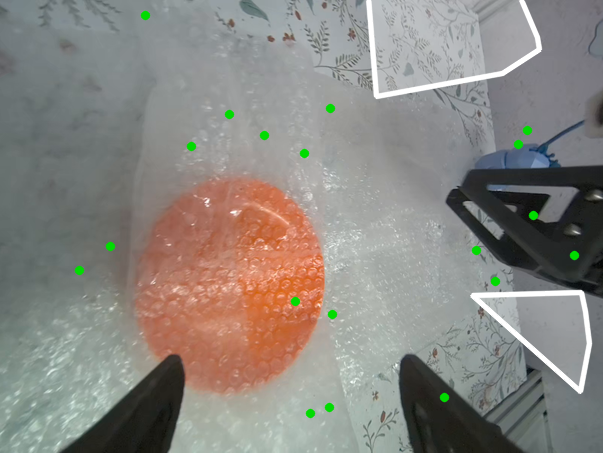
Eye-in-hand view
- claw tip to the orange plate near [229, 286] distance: 0.112 m.
